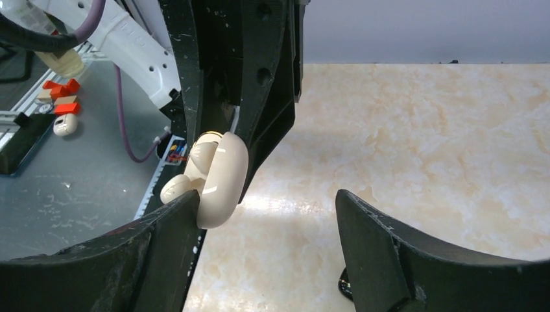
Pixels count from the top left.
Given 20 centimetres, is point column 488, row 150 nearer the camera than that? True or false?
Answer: False
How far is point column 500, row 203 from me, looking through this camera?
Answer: That's 40.7 centimetres.
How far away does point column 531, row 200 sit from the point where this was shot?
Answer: Roughly 40.3 centimetres from the viewpoint.
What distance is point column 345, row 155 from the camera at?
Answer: I'd say 49.1 centimetres.
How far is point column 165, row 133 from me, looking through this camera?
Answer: I'd say 57.1 centimetres.
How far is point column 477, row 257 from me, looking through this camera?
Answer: Looks like 6.7 centimetres.
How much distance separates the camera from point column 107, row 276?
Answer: I'd say 6.4 centimetres.
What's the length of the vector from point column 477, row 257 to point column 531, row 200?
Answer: Straight line: 46.9 centimetres.
